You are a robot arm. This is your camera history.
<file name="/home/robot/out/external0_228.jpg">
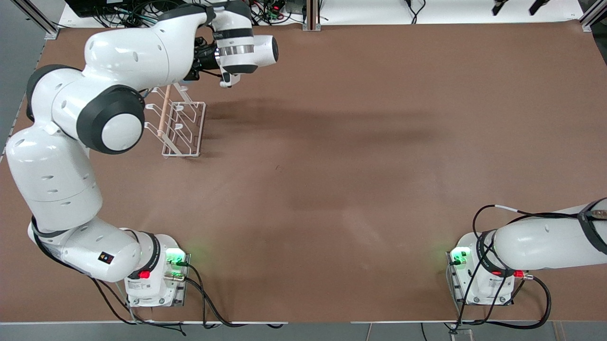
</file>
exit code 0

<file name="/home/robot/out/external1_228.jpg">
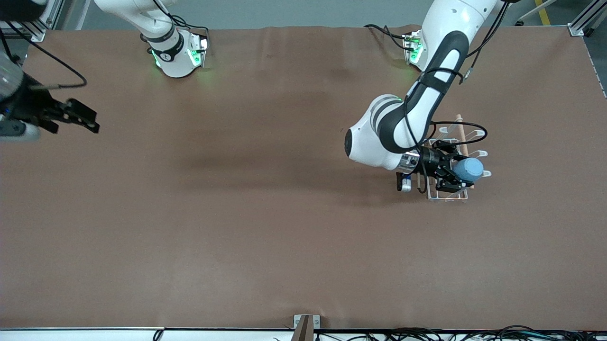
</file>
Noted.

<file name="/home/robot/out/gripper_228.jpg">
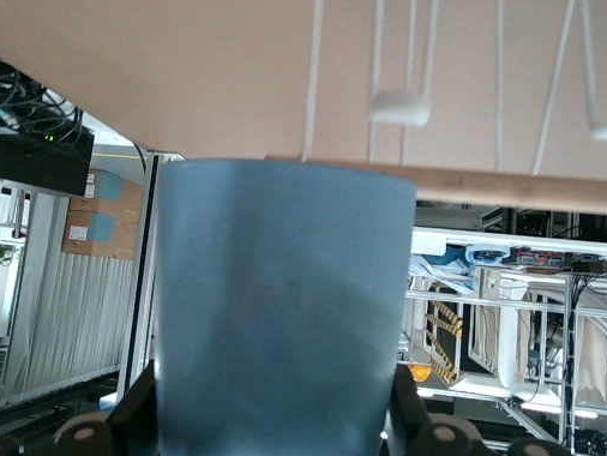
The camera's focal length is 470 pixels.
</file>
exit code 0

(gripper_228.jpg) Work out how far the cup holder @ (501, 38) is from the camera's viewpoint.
373 millimetres.
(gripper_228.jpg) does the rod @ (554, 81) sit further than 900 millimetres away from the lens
No.
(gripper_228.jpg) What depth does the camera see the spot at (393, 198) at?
123 millimetres.
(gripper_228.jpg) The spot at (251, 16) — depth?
396 millimetres.
